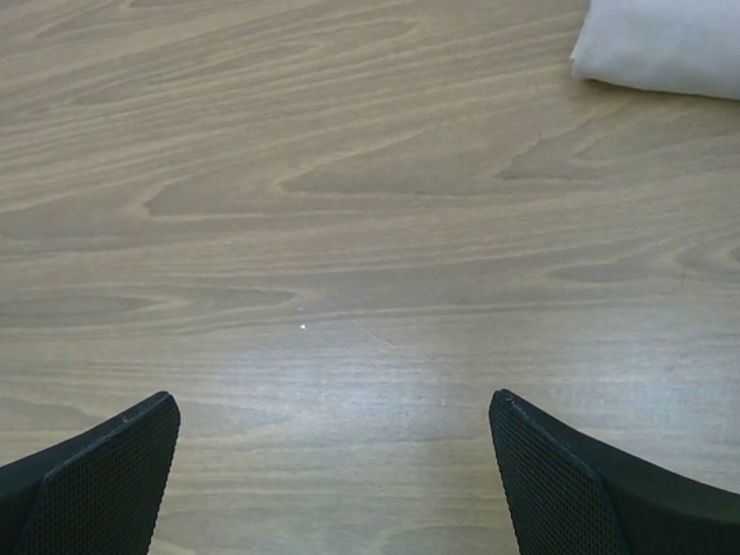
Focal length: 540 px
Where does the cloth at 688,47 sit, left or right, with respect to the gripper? Right
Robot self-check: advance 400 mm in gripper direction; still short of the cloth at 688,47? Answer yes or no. No
